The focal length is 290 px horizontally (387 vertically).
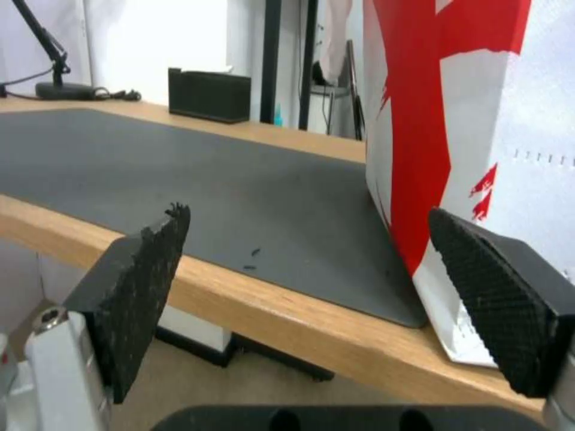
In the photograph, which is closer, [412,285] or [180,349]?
[412,285]

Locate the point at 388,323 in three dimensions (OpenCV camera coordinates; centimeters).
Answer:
(6.7, 5.4, 19.8)

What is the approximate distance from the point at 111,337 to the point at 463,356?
0.176m

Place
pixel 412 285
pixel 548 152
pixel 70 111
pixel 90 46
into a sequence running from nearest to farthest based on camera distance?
pixel 548 152 → pixel 412 285 → pixel 70 111 → pixel 90 46

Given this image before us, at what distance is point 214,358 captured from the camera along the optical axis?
4.070ft

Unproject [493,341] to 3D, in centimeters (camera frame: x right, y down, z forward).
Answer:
(6.5, 2.9, 9.2)

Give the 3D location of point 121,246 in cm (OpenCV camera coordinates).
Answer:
(-5.7, 0.7, 9.7)

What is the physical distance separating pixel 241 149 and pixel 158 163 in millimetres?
165

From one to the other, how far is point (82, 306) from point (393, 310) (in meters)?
0.187

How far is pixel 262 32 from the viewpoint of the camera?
42.05 inches

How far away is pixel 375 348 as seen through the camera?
0.584 ft

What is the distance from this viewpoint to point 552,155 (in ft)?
0.485

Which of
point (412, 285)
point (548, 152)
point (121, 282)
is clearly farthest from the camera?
point (412, 285)

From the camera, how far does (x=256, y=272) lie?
0.232 meters

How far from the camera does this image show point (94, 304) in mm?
77

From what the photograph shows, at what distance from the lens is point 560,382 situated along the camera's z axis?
75 mm

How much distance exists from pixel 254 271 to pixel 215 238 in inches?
2.25

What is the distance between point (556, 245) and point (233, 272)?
0.676 feet

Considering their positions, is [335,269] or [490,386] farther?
[335,269]

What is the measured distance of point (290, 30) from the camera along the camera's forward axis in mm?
1262

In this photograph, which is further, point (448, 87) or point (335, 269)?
point (335, 269)

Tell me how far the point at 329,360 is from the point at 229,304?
0.248 feet

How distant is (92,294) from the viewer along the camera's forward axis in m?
0.080
